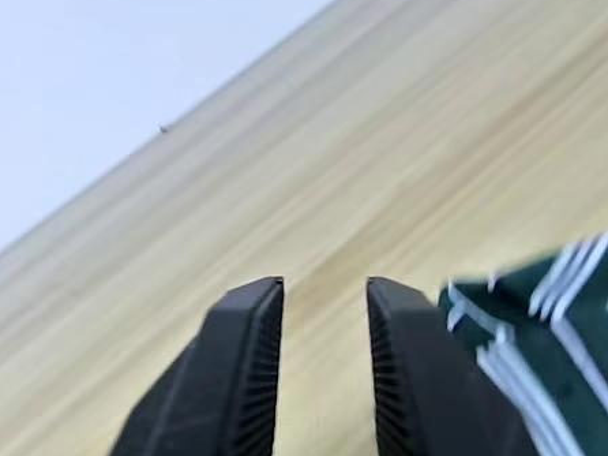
camera distance the spot at pixel column 183, row 287 minus the spot at pixel column 430, row 180 (millimetres): 44
depth reading for the spot at pixel column 510, row 37 (millimetres): 333
farther from viewpoint the spot at pixel column 10, row 239 vs the spot at pixel column 569, row 395: spot at pixel column 10, row 239
sensor-to-spot at pixel column 254, row 355 distance (millimetres): 66
sensor-to-spot at pixel column 596, row 243 distance (millimetres): 190
